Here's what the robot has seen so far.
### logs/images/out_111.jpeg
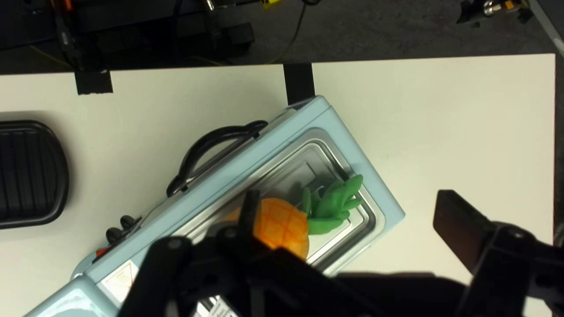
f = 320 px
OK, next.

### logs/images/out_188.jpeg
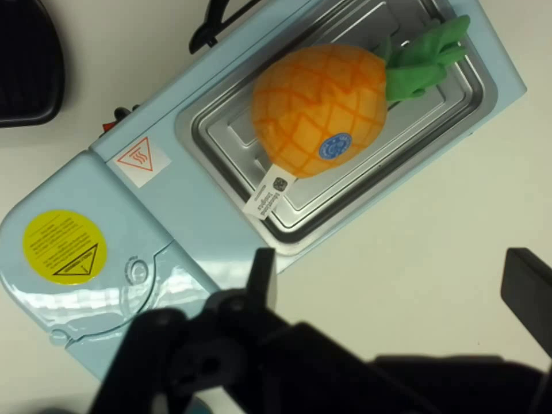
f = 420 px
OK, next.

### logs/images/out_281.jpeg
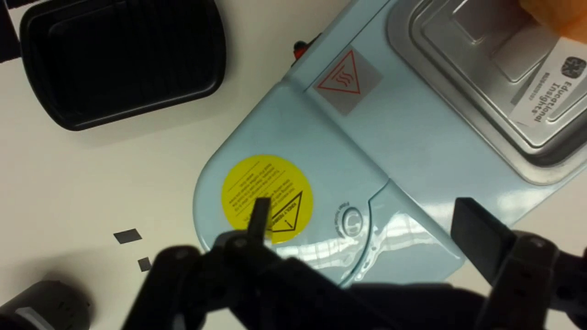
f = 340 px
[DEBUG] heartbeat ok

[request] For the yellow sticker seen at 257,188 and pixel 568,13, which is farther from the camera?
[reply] My answer is the yellow sticker seen at 257,188.
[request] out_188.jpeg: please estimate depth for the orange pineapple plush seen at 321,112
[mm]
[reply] I'd say 257 millimetres.
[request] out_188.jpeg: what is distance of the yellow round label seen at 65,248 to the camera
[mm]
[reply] 352 millimetres, roughly.
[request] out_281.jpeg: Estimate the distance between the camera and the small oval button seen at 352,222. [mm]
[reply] Close to 227 millimetres.
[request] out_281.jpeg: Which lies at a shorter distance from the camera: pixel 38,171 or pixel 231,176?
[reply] I'd say pixel 231,176.
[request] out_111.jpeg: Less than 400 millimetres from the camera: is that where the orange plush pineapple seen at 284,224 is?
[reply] yep
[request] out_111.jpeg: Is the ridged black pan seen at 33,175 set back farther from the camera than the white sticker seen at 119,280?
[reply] yep
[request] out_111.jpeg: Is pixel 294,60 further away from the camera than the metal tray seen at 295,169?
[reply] yep
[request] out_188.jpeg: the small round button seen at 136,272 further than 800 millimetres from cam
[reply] nope
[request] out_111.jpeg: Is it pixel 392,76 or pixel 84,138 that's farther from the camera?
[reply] Pixel 392,76, it's more distant.
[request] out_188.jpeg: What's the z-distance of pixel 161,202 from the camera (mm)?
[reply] About 348 millimetres.
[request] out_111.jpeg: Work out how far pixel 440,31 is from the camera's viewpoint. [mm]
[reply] Maybe 1492 millimetres.
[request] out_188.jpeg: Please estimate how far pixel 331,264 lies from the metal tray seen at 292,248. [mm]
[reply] That's roughly 240 millimetres.
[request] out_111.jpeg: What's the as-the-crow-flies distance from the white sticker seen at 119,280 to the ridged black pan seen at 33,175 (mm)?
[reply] 266 millimetres
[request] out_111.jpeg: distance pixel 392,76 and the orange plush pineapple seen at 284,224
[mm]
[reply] The distance is about 404 millimetres.
